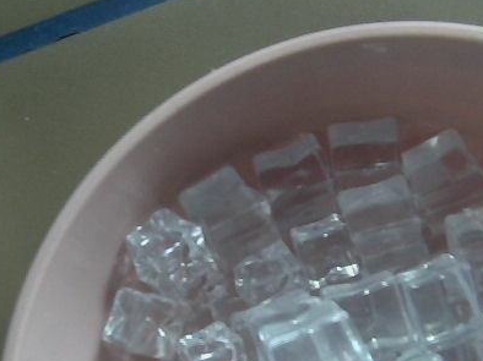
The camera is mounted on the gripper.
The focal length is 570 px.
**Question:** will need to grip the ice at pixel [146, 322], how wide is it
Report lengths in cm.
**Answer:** 2.3 cm

